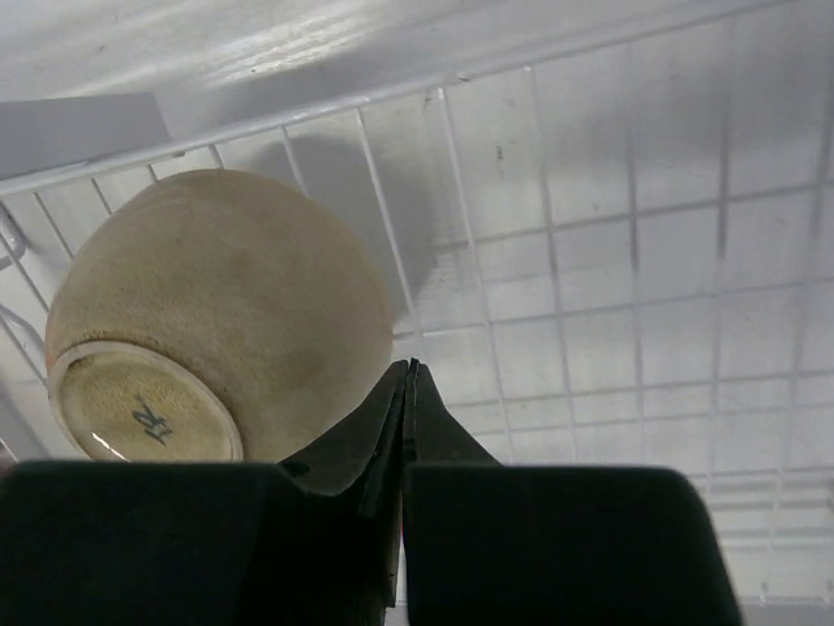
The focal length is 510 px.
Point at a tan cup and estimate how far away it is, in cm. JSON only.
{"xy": [218, 326], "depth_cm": 13.7}
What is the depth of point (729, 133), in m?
0.185
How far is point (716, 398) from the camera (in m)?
0.239
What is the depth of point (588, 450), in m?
0.265
